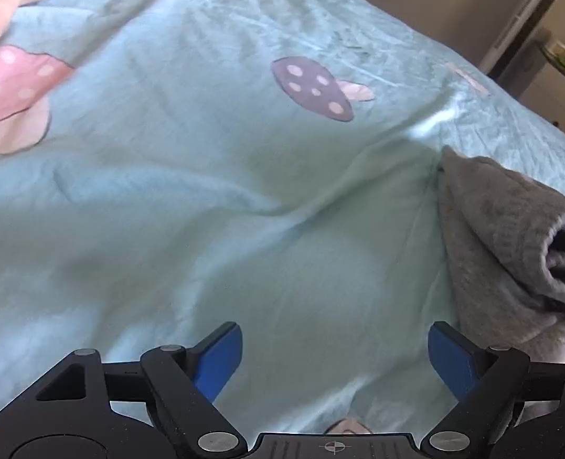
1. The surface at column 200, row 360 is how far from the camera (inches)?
4.1 in.
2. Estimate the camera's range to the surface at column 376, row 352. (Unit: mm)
209 mm.
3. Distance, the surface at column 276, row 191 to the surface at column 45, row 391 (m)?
0.200 m.
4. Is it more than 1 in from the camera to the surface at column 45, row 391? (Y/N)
Y.
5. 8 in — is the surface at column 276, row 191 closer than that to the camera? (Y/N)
N.
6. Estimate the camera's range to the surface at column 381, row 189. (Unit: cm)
29.7 cm.
